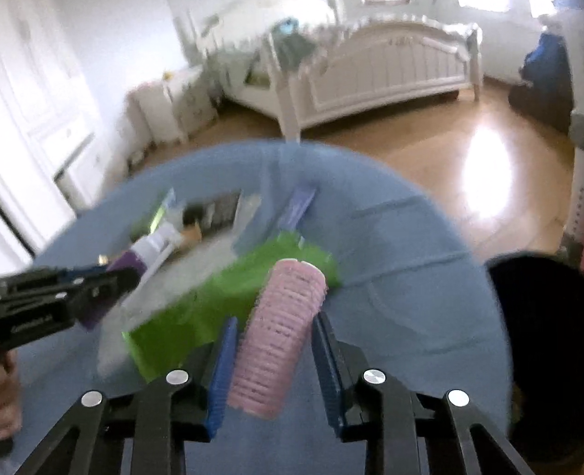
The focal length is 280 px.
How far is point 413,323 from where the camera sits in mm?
151

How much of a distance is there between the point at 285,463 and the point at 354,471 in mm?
35

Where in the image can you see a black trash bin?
(564, 354)

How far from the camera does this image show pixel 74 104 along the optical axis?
1288 mm

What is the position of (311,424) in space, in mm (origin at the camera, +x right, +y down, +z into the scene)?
(11, 95, 123)

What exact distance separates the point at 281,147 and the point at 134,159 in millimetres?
2465

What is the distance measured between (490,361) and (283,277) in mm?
126

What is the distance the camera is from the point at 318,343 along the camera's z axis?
4.08 inches

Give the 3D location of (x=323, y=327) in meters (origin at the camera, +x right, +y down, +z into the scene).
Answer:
(0.013, 0.035, 0.108)

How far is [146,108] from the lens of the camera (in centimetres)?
225.3

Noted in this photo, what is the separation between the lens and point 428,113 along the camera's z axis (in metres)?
1.825

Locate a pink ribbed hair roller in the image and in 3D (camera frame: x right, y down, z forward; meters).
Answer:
(281, 336), at (-0.004, 0.039, 0.109)

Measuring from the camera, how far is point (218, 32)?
2.586 metres

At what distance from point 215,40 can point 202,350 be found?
3.525m

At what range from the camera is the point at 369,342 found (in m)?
0.151

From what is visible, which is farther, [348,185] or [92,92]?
[92,92]

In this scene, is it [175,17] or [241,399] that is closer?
[241,399]

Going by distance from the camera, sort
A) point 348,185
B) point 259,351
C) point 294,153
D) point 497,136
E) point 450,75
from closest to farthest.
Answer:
point 259,351, point 348,185, point 294,153, point 497,136, point 450,75

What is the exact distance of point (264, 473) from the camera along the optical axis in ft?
0.347
